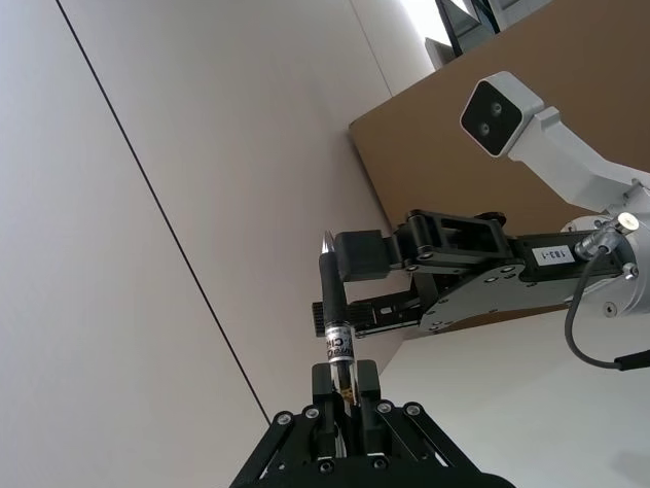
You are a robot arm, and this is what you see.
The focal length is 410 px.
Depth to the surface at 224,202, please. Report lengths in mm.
Around 618 millimeters
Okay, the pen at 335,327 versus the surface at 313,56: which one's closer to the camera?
The pen at 335,327
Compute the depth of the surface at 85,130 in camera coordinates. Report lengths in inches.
Around 18.8 inches
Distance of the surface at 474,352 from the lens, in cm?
Around 76.6 centimeters
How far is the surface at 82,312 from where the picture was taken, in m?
Around 0.425 meters
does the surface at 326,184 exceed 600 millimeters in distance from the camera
Yes
